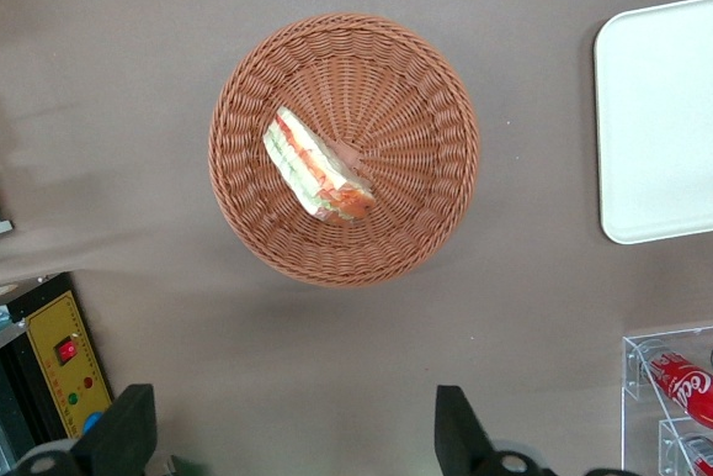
### In this picture, how far from the camera is the round reddish-brown wicker basket?
0.54m

### Grasp planning: width of the round reddish-brown wicker basket?
0.29m

